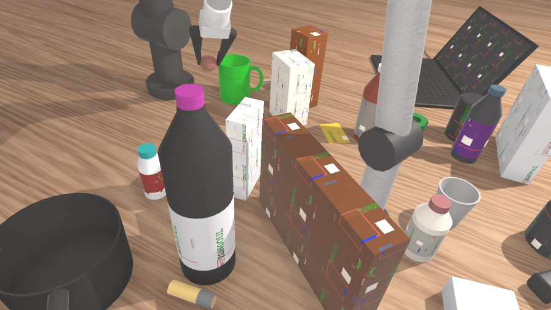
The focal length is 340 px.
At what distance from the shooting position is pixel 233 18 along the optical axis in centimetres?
151.7

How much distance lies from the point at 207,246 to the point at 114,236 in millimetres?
214

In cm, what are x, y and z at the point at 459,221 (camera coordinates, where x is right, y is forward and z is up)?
(33.5, 62.4, -12.1)

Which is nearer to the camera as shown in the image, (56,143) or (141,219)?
(141,219)

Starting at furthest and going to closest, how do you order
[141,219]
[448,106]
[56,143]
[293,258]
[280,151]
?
[448,106], [56,143], [141,219], [293,258], [280,151]

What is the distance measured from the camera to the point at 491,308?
1.563 ft

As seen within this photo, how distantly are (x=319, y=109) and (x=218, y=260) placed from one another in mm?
571

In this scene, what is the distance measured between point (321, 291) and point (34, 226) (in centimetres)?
44.7

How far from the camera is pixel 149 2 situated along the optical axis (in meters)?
0.801

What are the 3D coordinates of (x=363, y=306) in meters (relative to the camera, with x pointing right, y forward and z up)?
(0.112, 0.436, -0.192)

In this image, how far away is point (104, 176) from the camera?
0.699m

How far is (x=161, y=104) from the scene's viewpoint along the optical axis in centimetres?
92.5

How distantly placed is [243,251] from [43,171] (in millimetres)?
456

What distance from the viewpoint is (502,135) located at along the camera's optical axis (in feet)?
2.751

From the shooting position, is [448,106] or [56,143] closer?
[56,143]

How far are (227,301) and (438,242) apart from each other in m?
0.344

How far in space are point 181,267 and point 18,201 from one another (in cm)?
35.8

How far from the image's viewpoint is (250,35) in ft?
4.492

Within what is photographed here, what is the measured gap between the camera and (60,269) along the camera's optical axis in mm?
529

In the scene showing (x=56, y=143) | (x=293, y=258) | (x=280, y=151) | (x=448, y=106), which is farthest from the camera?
(x=448, y=106)

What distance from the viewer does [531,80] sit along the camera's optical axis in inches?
30.04

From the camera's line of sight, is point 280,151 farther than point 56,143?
No

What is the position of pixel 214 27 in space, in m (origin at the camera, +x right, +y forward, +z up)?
(-0.128, 0.723, 0.269)
